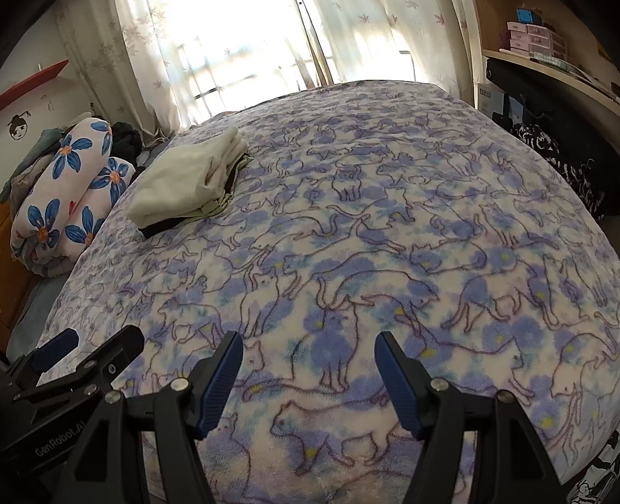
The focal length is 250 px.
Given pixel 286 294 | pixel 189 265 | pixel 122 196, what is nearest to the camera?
pixel 286 294

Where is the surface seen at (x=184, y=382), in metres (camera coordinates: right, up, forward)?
(-0.048, -0.048, 0.074)

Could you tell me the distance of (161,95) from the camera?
1084 millimetres

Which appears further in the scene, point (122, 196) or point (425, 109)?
point (122, 196)

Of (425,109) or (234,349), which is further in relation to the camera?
(425,109)

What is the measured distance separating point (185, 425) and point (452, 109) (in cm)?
89.5

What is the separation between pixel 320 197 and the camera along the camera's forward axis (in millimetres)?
446

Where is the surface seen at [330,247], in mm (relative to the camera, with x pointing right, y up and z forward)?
(29, 6, 354)

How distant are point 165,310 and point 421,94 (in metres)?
1.064

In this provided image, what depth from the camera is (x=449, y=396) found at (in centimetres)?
6.6

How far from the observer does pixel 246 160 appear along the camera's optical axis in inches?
24.56

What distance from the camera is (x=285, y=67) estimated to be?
3.599ft

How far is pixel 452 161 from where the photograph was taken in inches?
17.26

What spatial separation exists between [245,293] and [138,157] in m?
1.397

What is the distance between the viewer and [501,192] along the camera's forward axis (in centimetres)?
34.4

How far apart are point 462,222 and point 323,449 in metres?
0.351

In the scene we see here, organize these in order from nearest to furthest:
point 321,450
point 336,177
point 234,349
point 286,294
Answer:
point 234,349 < point 321,450 < point 286,294 < point 336,177

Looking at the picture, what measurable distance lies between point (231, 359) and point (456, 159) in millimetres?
551

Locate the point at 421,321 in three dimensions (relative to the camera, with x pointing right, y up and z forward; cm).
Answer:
(12.1, -7.4, 24.1)

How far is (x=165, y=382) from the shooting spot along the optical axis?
9.64 inches

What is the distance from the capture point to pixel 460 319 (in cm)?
22.7

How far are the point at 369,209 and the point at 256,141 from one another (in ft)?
1.643

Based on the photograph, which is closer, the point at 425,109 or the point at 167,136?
the point at 425,109
